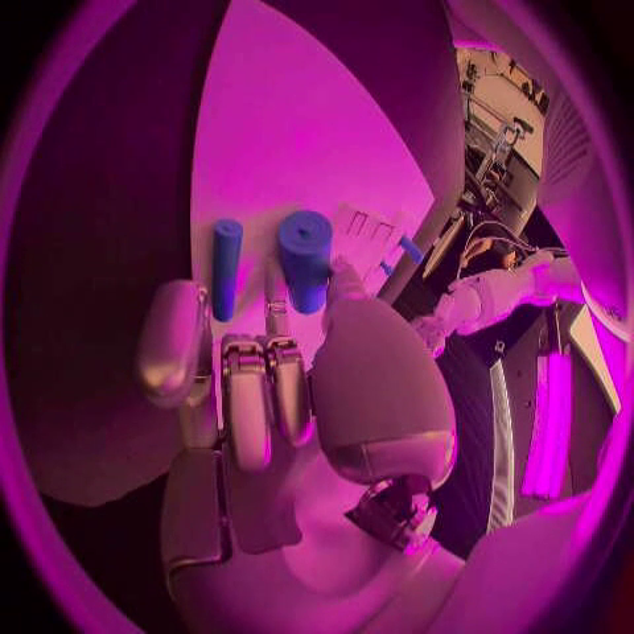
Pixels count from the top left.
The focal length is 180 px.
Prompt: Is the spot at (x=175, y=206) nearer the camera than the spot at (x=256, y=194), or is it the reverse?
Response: the spot at (x=175, y=206)

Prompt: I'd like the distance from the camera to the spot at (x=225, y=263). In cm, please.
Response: 8.0cm

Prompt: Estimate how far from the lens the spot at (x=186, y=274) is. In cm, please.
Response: 8.7cm

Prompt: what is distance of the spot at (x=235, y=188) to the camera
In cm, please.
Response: 7.5cm

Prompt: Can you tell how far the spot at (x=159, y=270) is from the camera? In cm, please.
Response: 7.4cm

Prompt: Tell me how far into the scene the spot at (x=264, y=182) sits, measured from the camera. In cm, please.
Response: 8.3cm

